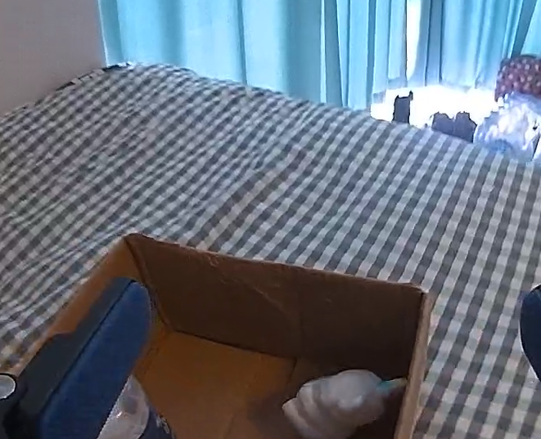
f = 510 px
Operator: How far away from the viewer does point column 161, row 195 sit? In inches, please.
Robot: About 21.8 inches from the camera.
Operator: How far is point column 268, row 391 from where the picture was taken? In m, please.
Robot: Approximately 0.363 metres.
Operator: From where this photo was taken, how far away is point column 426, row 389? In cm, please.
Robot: The camera is 35.0 centimetres from point column 426, row 389.
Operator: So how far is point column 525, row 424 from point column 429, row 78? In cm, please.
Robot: About 212.1 centimetres apart.
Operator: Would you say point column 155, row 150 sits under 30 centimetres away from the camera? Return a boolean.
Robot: False
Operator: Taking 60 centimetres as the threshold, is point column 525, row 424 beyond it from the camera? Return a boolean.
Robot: False
